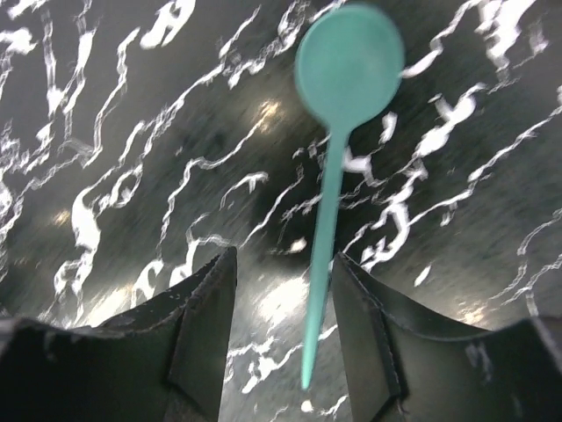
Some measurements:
From this vantage point, how far off is the spot at pixel column 366, row 83?
[a] 1.2 inches [b] 2.6 inches [c] 5.5 inches
[c] 5.5 inches
how far away is the spot at pixel column 366, row 83 from the spot at pixel column 71, row 87
[a] 5.9 inches [b] 9.8 inches
[a] 5.9 inches
Quick one: depth of the spot at pixel column 42, row 156?
[a] 3.8 inches [b] 7.5 inches
[b] 7.5 inches
What's the range from the camera to the spot at pixel column 293, row 283?
[a] 6.8 inches [b] 2.1 inches [c] 3.1 inches [d] 4.6 inches
[a] 6.8 inches
Relative to the camera, is the spot at pixel column 71, row 87 nearer than the spot at pixel column 376, row 316?
[a] No [b] Yes
[a] No
How much farther into the scene does the spot at pixel column 36, row 196 lie than the spot at pixel column 488, row 133?
[a] 2.2 inches [b] 1.2 inches
[a] 2.2 inches
